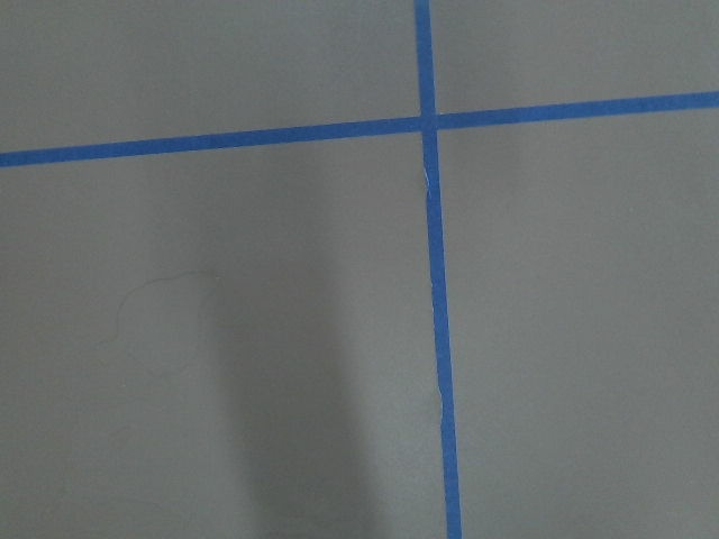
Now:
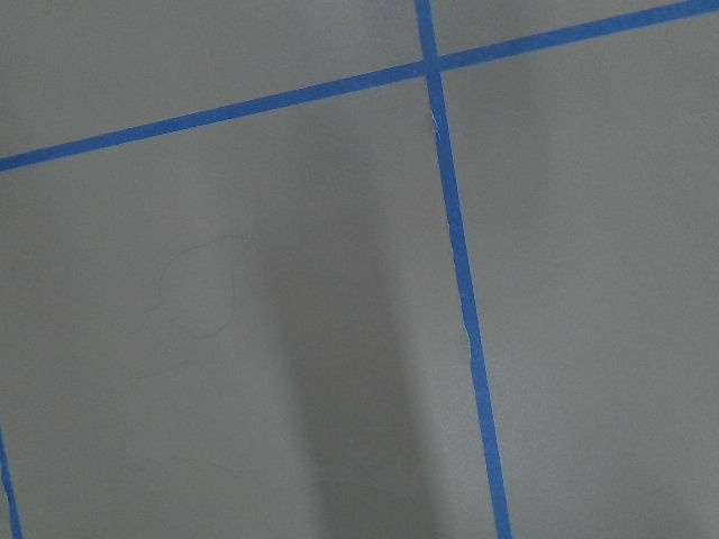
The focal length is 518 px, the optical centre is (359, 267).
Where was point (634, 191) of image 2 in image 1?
[612, 270]
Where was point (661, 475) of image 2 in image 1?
out of view
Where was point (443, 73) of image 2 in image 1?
[439, 131]
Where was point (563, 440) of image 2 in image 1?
[523, 504]
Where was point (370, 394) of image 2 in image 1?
[335, 448]
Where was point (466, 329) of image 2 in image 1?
[439, 390]
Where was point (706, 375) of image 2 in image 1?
[660, 449]
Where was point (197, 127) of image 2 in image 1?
[172, 154]
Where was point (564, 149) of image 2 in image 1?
[551, 222]
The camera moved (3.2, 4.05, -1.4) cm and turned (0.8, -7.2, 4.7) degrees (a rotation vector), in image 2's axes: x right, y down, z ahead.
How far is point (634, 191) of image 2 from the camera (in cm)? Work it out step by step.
In image 1: (612, 270)
Lens distortion: small
Without the rotation = (612, 270) rotated by (-0.8, 7.2, -4.7) degrees = (698, 253)
Parallax in x = 698 - 634 = 64 px
Pixels from centre = 698 - 359 = 339 px
Depth = (focal length · move right - pixels from centre · move ahead) / parallax = (518 · 3.2 - 339 · (-1.4)) / 64 = (1657.6 - (-474.6)) / 64 = 2132.2 / 64 = 33.3 cm
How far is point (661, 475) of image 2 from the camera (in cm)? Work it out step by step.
In image 1: out of view, so can't triangulate
Depth by eye ≈ 34.8 cm
